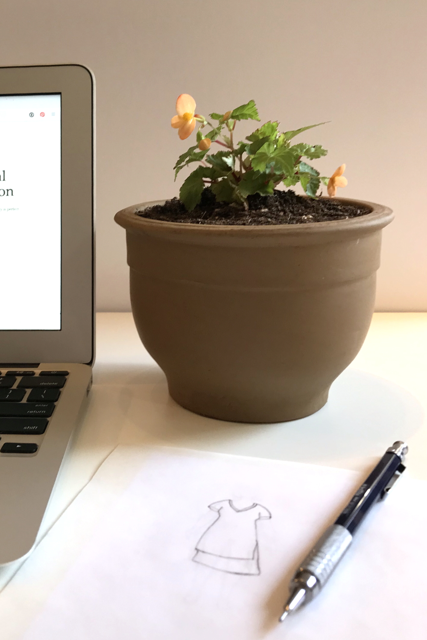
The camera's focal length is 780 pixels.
Estimate depth: the black keyboard key at column 42, row 382. Use centimetres. Leave out the unit. 46.1
Estimate depth: the silver pencil grip. Use centimetres. Leave out the unit. 33.0
Estimate depth: the pot rim. Use centimetres. Leave out the unit. 39.3
Estimate depth: the terracotta plant pot. Use centimetres. Leave out the unit. 41.1
Estimate depth: pixel column 354, row 307. Use centimetres. Leave out the unit. 42.8
Estimate depth: pixel column 239, row 373. Use centimetres. Leave out the unit. 42.3
Could you estimate how far pixel column 278, row 169 is from the camera, in centimetres? Leave out the unit. 43.0
Can you measure the pot rim at column 296, row 229 to pixel column 354, row 307, in centimetres? Leave out the unit. 6.3
